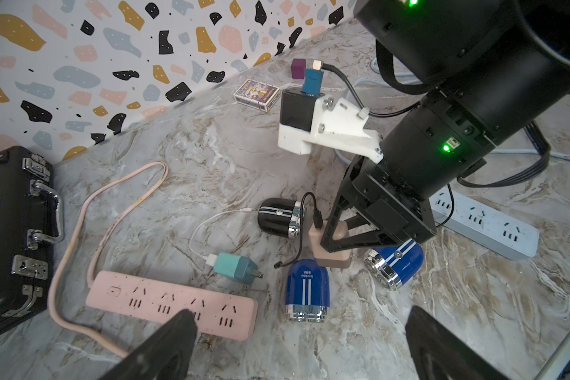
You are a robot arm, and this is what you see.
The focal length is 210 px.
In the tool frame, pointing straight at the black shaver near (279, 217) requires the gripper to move down.
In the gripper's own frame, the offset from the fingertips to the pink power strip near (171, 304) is 16.2 cm to the left, 14.5 cm down and 12.0 cm forward.
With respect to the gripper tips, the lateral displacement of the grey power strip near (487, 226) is 25.4 cm to the right.
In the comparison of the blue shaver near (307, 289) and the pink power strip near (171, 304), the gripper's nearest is the blue shaver.
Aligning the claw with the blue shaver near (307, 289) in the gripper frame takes 0.9 cm to the right and 12.5 cm down.
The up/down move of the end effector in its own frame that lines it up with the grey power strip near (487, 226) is 7.5 cm down.
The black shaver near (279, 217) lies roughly 21.9 cm from the fingertips.
